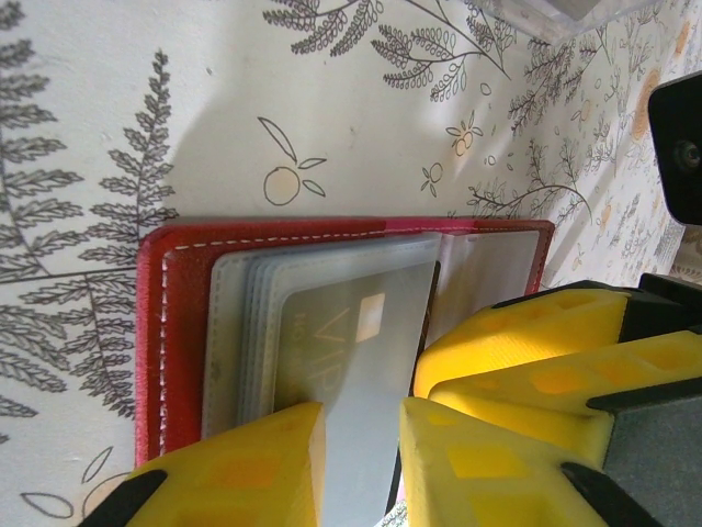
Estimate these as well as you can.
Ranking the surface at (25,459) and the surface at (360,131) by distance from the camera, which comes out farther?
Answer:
the surface at (360,131)
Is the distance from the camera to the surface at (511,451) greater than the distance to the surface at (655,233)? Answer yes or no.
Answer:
no
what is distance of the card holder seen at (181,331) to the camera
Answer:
about 73 mm
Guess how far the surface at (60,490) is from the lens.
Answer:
about 72 mm
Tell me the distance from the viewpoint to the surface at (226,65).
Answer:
about 70 mm
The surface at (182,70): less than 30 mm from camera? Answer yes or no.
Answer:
no
